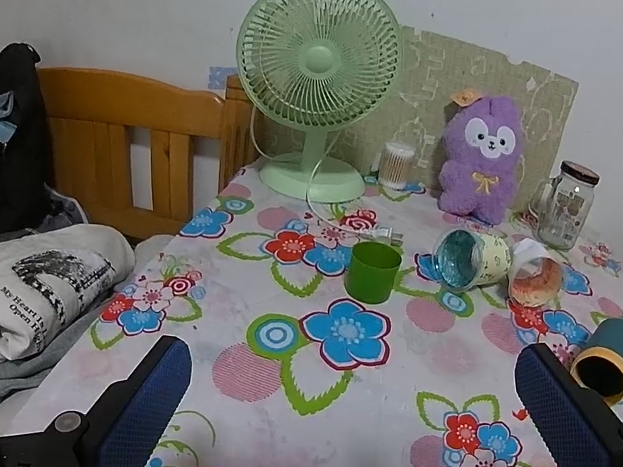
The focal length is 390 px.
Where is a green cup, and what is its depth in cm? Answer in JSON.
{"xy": [374, 271], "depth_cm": 38.1}
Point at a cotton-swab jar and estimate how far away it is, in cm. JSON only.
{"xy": [396, 165], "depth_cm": 68.1}
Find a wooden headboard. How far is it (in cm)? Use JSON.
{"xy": [114, 103], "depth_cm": 67.9}
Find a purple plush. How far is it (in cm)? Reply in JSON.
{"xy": [481, 160], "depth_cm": 61.2}
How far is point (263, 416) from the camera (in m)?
0.26
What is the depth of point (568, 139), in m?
0.67
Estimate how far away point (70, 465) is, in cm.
4.9
